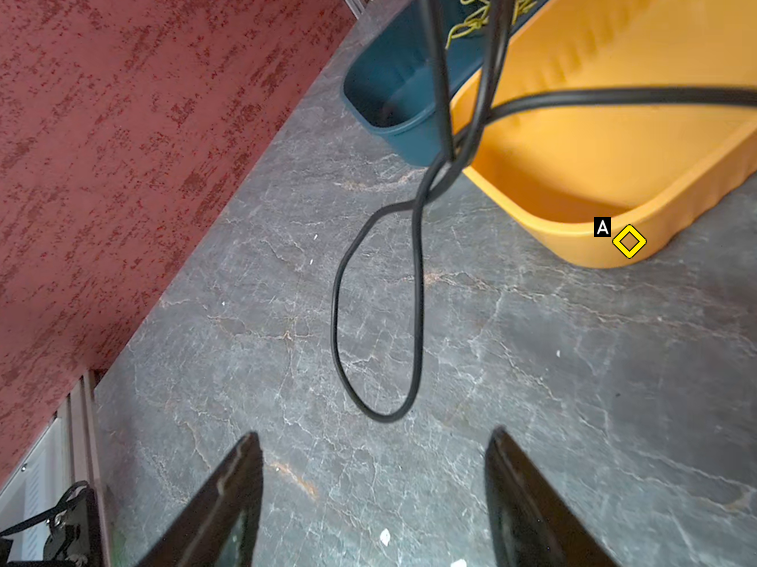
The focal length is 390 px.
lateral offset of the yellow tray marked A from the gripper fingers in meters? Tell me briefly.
From here, 0.136 meters right.
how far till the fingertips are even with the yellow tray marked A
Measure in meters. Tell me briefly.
Roughly 0.112 meters ahead of the tips.
